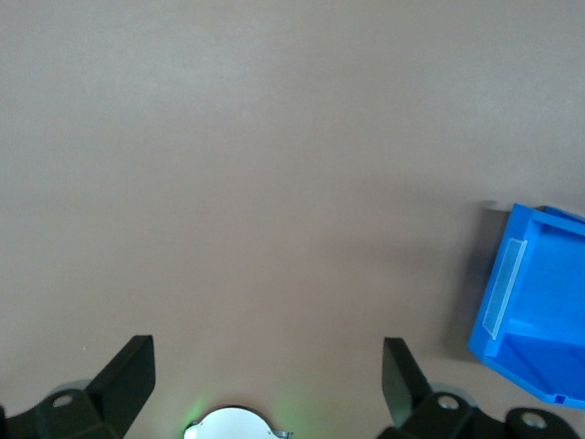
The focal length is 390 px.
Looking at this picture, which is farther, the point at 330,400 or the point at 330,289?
the point at 330,400

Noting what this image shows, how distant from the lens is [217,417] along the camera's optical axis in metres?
0.70

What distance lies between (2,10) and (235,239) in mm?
484

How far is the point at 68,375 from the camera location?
71.6 centimetres

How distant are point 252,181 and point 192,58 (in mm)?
202

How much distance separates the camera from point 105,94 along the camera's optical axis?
0.59 metres

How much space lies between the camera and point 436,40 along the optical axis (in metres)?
0.54

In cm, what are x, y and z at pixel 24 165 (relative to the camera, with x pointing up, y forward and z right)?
(8.7, 62.4, -43.4)

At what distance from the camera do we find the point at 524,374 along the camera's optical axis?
0.55 metres

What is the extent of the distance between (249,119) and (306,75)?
105 millimetres

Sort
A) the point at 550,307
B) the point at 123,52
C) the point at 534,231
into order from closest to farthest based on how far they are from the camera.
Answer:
1. the point at 534,231
2. the point at 123,52
3. the point at 550,307

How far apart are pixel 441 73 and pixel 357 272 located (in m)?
0.33

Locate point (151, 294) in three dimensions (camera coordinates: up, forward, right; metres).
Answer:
(-0.128, 0.665, -0.241)

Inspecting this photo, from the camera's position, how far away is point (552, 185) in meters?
0.58

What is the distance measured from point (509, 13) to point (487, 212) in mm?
283

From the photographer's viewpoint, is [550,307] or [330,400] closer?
[550,307]

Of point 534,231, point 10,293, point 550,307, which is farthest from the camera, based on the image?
point 10,293

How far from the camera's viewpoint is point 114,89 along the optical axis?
587mm

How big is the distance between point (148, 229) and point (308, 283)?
276 millimetres

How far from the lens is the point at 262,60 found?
1.848 feet

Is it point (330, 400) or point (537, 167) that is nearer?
point (537, 167)

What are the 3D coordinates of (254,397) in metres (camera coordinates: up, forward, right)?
(-0.322, 0.702, -0.068)

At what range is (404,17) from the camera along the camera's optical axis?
0.54 metres
